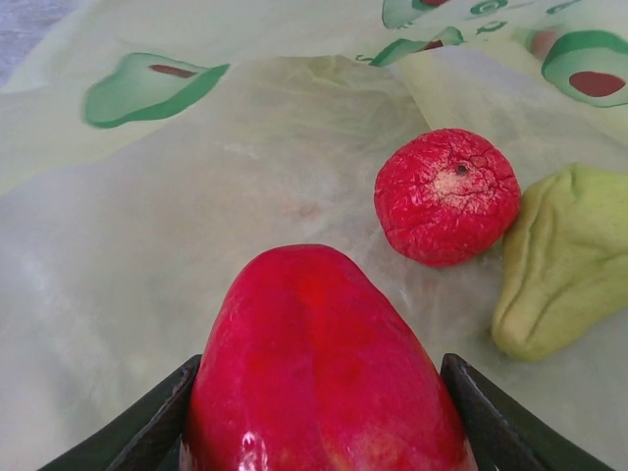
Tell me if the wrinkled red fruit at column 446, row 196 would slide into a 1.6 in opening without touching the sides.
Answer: no
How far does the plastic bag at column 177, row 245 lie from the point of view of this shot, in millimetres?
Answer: 215 mm
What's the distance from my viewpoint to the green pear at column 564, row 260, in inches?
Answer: 6 in
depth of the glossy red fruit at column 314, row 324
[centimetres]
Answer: 8 cm
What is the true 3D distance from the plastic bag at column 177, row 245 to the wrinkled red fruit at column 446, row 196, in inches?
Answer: 6 in
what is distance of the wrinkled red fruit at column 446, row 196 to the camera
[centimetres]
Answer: 16 cm
